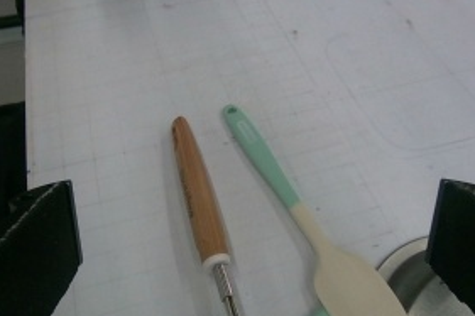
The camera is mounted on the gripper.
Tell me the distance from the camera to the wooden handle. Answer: approx. 234 mm
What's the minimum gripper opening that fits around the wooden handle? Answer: approx. 19 mm
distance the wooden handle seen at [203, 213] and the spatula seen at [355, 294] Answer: approx. 103 mm
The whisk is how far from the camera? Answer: approx. 250 mm
